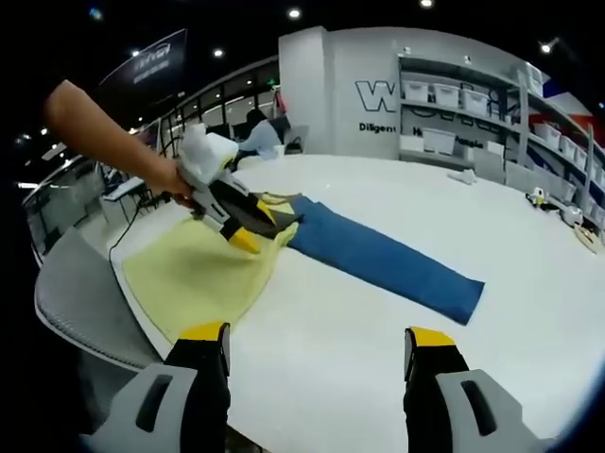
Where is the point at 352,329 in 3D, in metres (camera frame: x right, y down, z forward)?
(0.041, 0.100, 0.194)

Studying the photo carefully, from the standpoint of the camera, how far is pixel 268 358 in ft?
0.553

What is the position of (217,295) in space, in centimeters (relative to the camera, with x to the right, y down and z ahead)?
(-13.0, 8.1, 24.2)

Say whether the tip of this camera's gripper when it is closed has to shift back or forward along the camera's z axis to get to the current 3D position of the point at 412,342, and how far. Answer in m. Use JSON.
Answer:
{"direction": "back", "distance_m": 0.045}

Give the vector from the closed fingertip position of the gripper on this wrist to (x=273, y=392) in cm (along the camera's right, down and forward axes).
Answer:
(-4.7, 8.5, 0.9)

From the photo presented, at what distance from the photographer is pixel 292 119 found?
97.27 inches

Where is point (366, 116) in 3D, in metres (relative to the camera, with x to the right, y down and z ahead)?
(0.710, -1.616, 2.285)

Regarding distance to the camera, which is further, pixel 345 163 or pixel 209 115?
pixel 209 115

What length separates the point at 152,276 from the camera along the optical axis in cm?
27.2

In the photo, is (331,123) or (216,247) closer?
(216,247)

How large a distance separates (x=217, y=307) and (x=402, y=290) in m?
0.237

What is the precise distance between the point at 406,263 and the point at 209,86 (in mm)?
5210

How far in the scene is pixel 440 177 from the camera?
717 millimetres

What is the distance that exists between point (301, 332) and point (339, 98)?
9.610ft

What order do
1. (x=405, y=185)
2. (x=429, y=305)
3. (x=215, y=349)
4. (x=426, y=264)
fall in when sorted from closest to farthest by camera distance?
(x=215, y=349)
(x=429, y=305)
(x=426, y=264)
(x=405, y=185)

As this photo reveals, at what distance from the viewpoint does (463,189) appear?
59.4 cm

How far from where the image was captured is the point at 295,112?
240.5cm

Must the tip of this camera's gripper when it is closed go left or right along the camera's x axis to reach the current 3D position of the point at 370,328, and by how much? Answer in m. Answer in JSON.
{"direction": "right", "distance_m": 0.049}

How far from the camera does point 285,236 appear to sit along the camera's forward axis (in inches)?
13.32

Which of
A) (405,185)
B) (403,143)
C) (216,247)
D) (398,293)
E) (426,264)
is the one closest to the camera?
(398,293)

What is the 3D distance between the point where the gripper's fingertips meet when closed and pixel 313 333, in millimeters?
82

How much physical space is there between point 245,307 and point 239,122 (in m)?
4.450

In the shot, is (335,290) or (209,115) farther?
(209,115)

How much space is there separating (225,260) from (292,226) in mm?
136

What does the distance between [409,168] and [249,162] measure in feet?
6.050

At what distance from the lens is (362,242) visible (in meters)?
0.330

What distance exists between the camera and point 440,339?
0.078m
